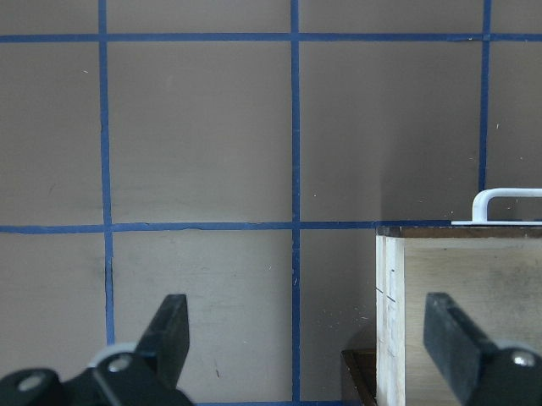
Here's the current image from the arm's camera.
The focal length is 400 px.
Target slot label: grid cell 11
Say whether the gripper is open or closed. Open
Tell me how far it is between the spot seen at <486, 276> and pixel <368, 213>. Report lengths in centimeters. 15.6 cm
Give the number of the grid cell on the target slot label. 11
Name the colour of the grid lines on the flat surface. Blue
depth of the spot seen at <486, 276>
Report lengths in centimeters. 39.6 cm
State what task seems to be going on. Possibly reaching for a wooden box
